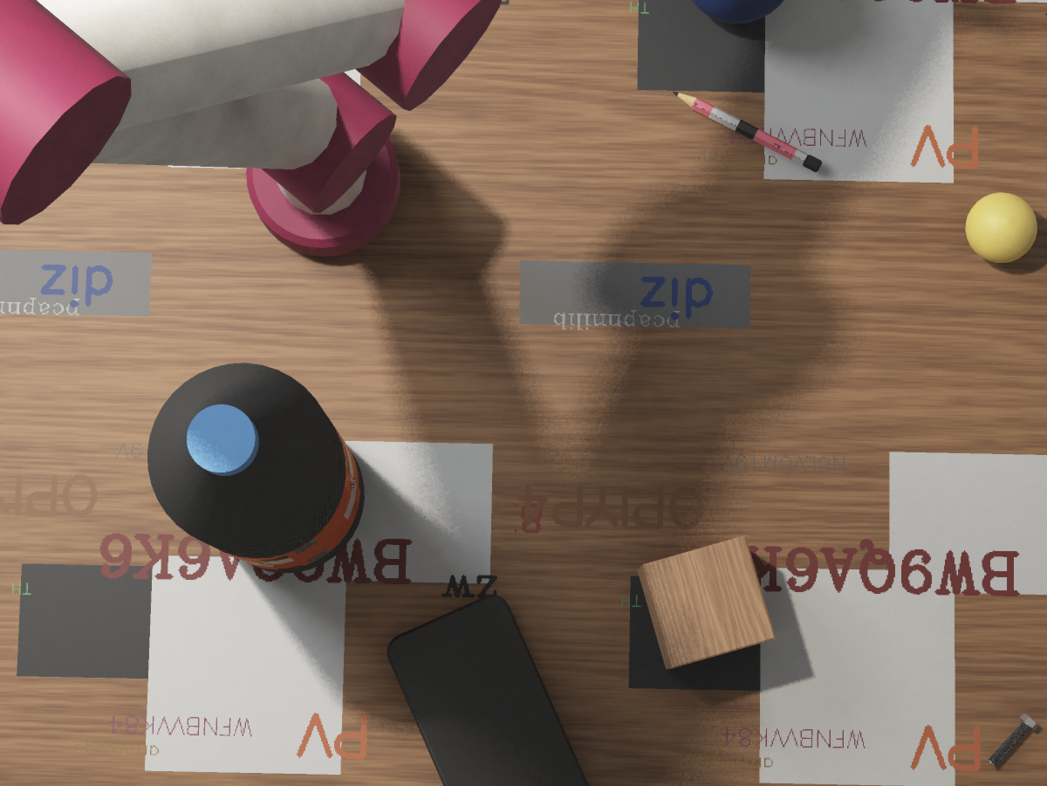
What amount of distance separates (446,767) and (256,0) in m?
0.562

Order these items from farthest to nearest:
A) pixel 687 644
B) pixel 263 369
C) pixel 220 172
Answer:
pixel 220 172
pixel 687 644
pixel 263 369

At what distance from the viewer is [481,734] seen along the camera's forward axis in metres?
1.333

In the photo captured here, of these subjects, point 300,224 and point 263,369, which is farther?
point 300,224

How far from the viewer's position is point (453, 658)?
4.390 ft

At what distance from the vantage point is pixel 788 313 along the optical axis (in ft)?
4.499

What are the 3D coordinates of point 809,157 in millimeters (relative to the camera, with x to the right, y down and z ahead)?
(164, -135, 1375)

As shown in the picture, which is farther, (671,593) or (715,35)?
(715,35)

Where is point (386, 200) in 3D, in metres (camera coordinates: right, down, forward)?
(-0.077, -0.108, 1.343)

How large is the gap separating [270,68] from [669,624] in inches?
19.23

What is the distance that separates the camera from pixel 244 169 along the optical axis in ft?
4.527

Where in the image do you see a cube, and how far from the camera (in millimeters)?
[706, 603], 1293 millimeters

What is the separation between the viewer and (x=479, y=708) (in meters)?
1.335

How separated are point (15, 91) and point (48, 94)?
11mm

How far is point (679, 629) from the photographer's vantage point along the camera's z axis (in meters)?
1.291

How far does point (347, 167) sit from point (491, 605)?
27.6 cm

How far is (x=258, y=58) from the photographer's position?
0.898 m

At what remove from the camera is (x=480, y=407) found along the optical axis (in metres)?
1.364

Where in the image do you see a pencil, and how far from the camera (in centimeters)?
(751, 132), 137.7 centimeters
